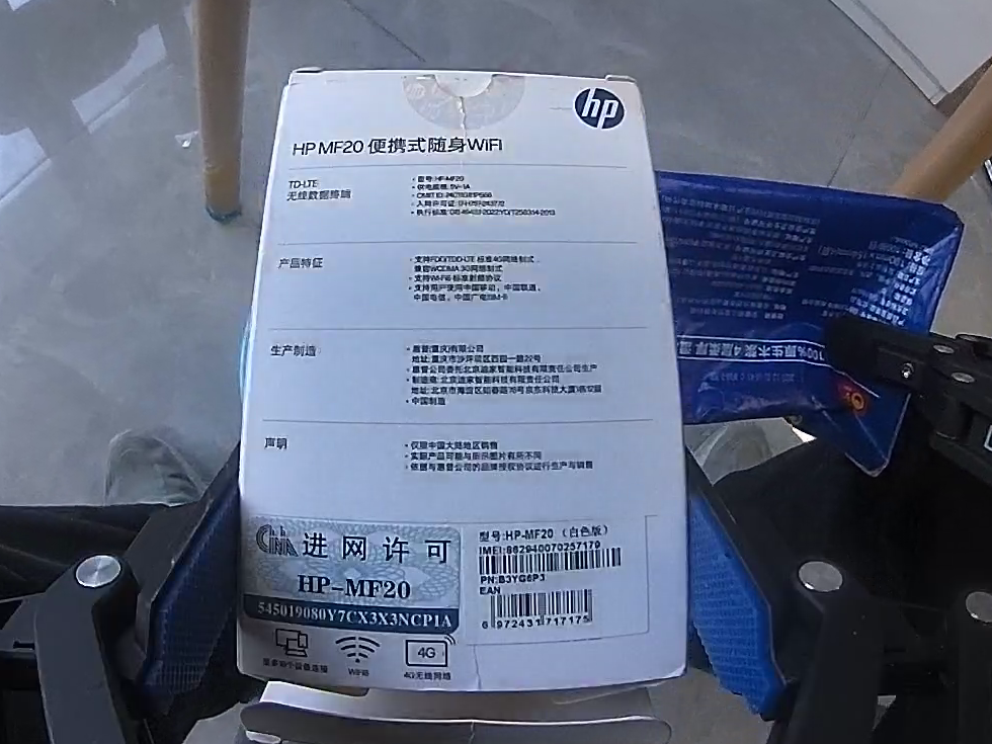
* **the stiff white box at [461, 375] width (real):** 7.2 cm
